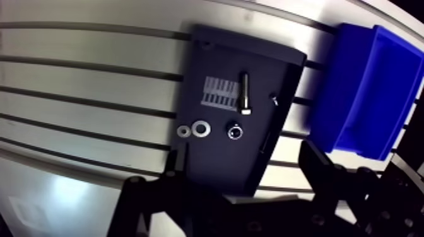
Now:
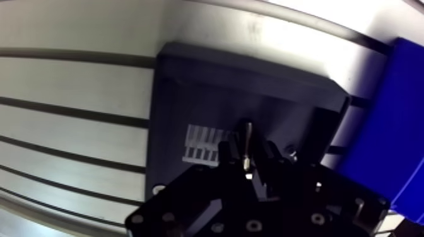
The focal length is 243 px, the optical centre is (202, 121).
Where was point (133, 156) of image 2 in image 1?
[164, 103]
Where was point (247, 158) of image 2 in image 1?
[246, 98]
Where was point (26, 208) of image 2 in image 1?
[55, 166]
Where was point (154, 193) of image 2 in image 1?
[178, 133]
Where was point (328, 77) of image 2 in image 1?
[294, 48]
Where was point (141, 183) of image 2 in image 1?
[167, 127]
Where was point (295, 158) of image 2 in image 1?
[276, 102]
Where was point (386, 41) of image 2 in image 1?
[333, 26]
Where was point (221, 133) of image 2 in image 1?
[227, 82]
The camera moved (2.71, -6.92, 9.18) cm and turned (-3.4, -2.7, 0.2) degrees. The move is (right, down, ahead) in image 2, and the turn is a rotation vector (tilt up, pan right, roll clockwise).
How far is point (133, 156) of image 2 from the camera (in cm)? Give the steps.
Same point in image 1: (164, 103)
Lens distortion: small
Corrected for the turn = (164, 103) rotated by (3.4, 2.7, -0.2) degrees = (175, 89)
Disparity in y = 89 − 156 = -67 px
Pixels from centre = 89 − 121 = -32 px
Depth = (focal length × move down − pixels from centre × move ahead) ÷ disparity = (243 × (-6.92) − (-32) × 9.18) ÷ (-67) = (-1681.56 − (-293.76)) ÷ (-67) = -1387.8 ÷ (-67) = 20.7 cm
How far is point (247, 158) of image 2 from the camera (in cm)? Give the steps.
Same point in image 1: (246, 98)
Lens distortion: small
Corrected for the turn = (246, 98) rotated by (3.4, 2.7, -0.2) degrees = (258, 83)
Disparity in y = 83 − 158 = -75 px
Pixels from centre = 83 − 121 = -38 px
Depth = (focal length × move down − pixels from centre × move ahead) ÷ disparity = (243 × (-6.92) − (-38) × 9.18) ÷ (-75) = (-1681.56 − (-348.84)) ÷ (-75) = -1332.72 ÷ (-75) = 17.8 cm
